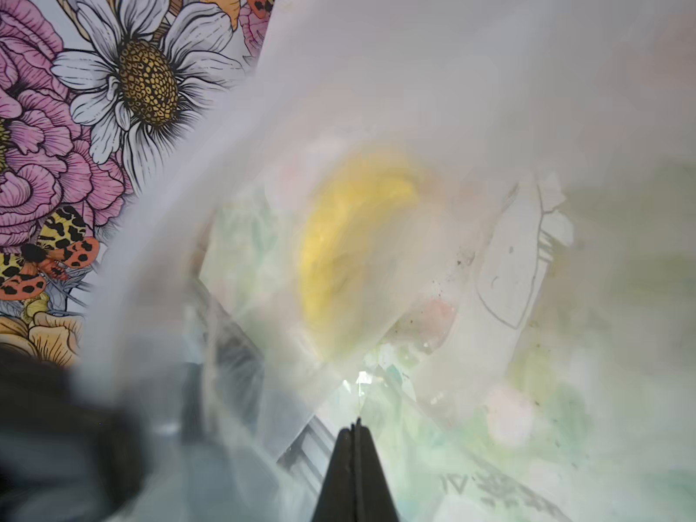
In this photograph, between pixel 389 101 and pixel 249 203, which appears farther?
pixel 249 203

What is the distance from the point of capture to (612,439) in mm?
170

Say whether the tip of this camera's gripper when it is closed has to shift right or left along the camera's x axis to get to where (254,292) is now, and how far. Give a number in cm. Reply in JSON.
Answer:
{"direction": "left", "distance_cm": 13.9}

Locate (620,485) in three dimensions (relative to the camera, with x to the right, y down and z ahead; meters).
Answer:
(0.162, 0.124, 0.165)

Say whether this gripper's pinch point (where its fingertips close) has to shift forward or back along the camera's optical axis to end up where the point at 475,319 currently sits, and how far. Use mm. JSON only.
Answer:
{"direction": "forward", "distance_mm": 136}

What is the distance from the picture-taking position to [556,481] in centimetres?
18.4

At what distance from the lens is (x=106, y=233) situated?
0.48m

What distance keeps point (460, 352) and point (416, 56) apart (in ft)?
0.87

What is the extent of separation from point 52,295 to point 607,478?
26.91 inches

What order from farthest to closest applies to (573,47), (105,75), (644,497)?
(105,75)
(573,47)
(644,497)

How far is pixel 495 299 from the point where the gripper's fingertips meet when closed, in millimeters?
172

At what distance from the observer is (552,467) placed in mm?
186

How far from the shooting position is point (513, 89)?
0.23 m

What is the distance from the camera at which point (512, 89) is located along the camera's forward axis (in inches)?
9.18

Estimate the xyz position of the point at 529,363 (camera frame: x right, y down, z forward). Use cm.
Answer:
(12.9, 6.8, 20.2)

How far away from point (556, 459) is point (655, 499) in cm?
4.6

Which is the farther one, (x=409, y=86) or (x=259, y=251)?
(x=259, y=251)

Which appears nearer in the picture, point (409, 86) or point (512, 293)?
point (512, 293)

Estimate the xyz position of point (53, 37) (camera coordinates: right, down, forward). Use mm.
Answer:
(-362, -256, 379)

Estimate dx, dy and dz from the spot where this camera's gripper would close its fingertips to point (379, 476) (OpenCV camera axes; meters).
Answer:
(0.005, -0.005, -0.024)

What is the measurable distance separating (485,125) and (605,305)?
0.15 metres

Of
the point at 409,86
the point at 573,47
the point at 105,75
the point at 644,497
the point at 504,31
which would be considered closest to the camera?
the point at 644,497

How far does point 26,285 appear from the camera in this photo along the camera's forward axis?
17.17 inches

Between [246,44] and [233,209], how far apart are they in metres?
0.27

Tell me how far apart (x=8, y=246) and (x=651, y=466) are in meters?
0.70

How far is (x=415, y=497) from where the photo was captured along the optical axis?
0.24m

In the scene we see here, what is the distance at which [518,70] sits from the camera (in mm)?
232
